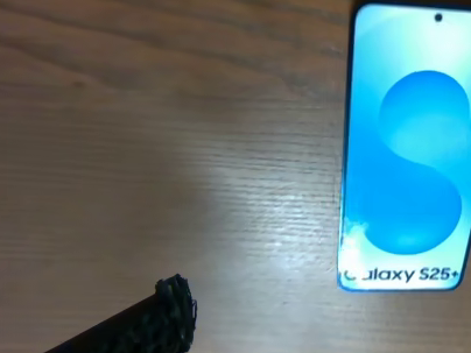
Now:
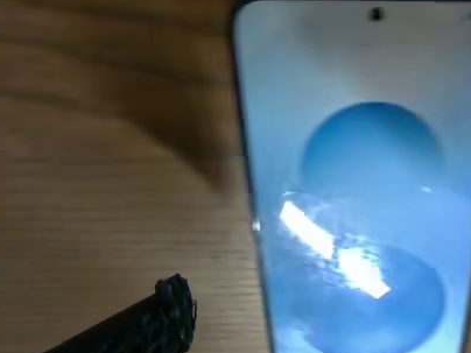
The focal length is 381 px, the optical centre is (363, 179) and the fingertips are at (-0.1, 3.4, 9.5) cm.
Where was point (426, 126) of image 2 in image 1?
[459, 88]
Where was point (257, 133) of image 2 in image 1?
[358, 88]
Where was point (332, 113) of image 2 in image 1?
[405, 76]
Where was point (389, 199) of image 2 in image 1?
[432, 136]
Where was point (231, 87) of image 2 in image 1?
[346, 58]
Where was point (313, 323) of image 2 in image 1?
[370, 222]
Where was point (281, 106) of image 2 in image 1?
[375, 71]
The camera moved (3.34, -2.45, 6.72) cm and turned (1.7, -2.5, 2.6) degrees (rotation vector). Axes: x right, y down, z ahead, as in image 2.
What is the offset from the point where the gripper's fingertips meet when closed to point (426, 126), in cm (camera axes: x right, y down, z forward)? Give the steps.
Same point in image 1: (459, 88)
Lens distortion: small
With the camera's turn undone = (459, 88) rotated by (-1.7, 2.5, -2.6) degrees = (472, 94)
Parallax in x = 472 − 426 = 46 px
Pixels from centre = 472 − 363 = 109 px
Depth = (focal length × move right − pixels from centre × move ahead) ÷ parallax = (381 × 3.34 − 109 × 6.72) ÷ 46 = (1272.54 − 732.48) ÷ 46 = 540.06 ÷ 46 = 11.7 cm
Right of the camera = (x − centre x) × depth ÷ focal length = (426 − 363) × 11.7 ÷ 381 = 1.9 cm
Down from the camera = (y − centre y) × depth ÷ focal length = (126 − 179) × 11.7 ÷ 381 = -1.6 cm
From the fingertips = (right, down, depth) − fingertips = (1.9, -1.6, 11.7) − (-0.1, 3.4, 9.5) = (2.0, -5.0, 2.2) cm
Would the fingertips close on that exact spot? no
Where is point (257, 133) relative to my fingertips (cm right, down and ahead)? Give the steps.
Same point in image 1: (358, 88)
Lens distortion: small
With the camera's turn undone = (358, 88) rotated by (-1.7, 2.5, -2.6) degrees = (371, 100)
Parallax in x = 371 − 257 = 114 px
Pixels from centre = 371 − 363 = 8 px
Depth = (focal length × move right − pixels from centre × move ahead) ÷ parallax = (381 × 3.34 − 8 × 6.72) ÷ 114 = (1272.54 − 53.76) ÷ 114 = 1218.78 ÷ 114 = 10.7 cm
Right of the camera = (x − centre x) × depth ÷ focal length = (257 − 363) × 10.7 ÷ 381 = -3.0 cm
Down from the camera = (y − centre y) × depth ÷ focal length = (133 − 179) × 10.7 ÷ 381 = -1.3 cm
From the fingertips = (right, down, depth) − fingertips = (-3.0, -1.3, 10.7) − (-0.1, 3.4, 9.5) = (-2.9, -4.7, 1.2) cm
Would the fingertips close on that exact spot? no
